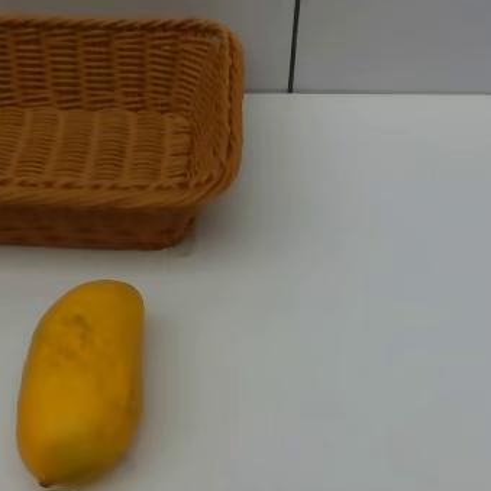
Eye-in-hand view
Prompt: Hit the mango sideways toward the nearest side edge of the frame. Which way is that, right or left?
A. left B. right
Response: A

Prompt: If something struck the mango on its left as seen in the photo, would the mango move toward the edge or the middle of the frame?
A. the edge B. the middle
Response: B

